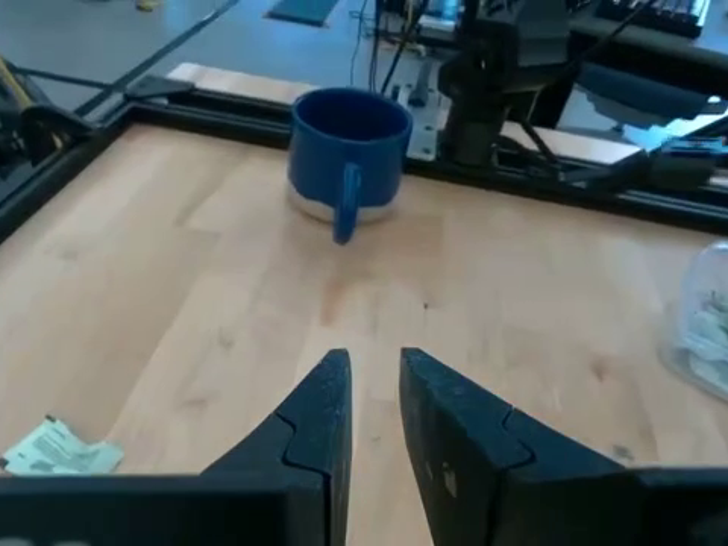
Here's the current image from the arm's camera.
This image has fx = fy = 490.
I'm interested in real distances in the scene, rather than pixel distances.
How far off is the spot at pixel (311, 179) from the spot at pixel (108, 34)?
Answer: 332.9 cm.
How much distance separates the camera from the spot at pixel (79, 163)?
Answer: 44.1 cm.
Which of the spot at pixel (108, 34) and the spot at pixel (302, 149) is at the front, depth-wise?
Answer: The spot at pixel (302, 149).
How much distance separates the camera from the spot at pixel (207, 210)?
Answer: 43.0 cm.
